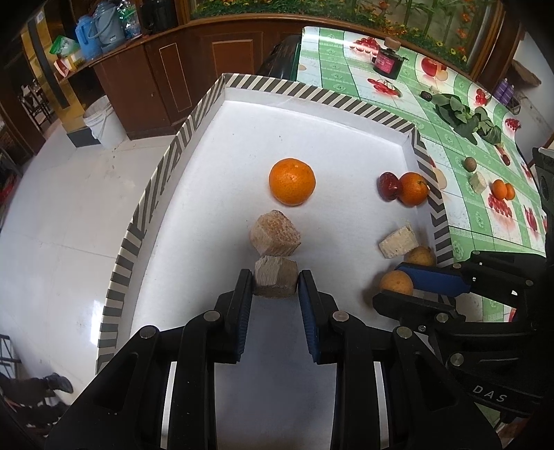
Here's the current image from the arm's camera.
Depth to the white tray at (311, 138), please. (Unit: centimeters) The depth is 19.8 centimeters.
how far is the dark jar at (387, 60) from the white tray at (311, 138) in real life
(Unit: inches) Around 12.7 inches, point to point.
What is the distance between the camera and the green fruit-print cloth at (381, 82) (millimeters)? Close to 302 millimeters.
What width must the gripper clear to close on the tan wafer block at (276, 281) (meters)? I'd estimate 0.024 meters.
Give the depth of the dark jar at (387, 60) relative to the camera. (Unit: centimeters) Somewhere near 28.5 centimeters.
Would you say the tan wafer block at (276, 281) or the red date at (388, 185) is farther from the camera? The red date is further away.
